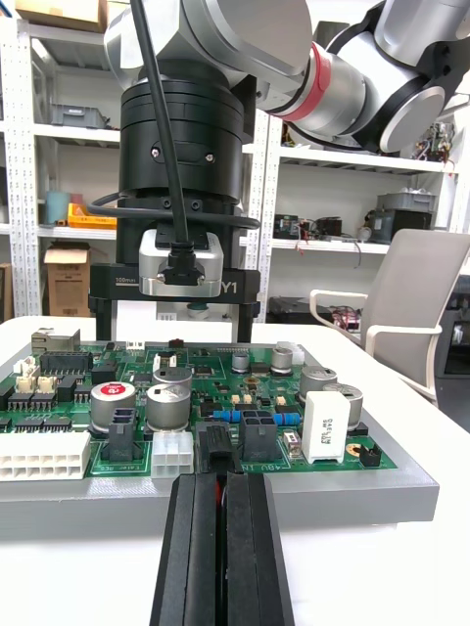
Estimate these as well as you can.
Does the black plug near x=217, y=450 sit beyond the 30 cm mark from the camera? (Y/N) N
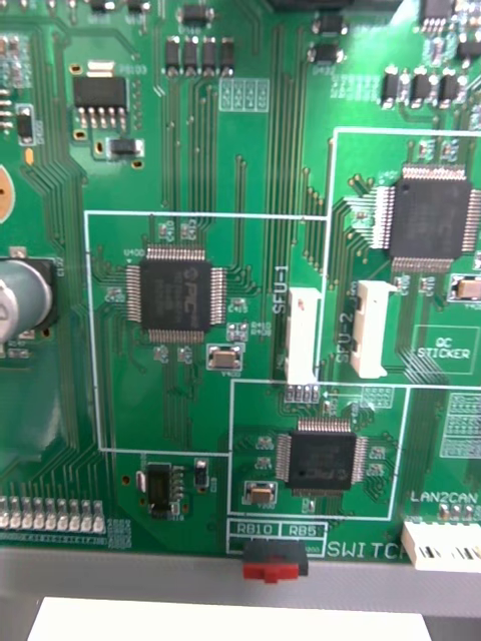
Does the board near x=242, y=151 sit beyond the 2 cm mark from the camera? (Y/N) Y
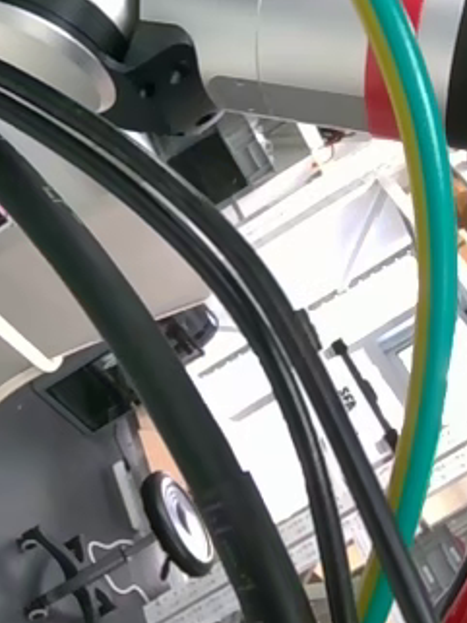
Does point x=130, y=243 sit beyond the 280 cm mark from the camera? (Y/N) N
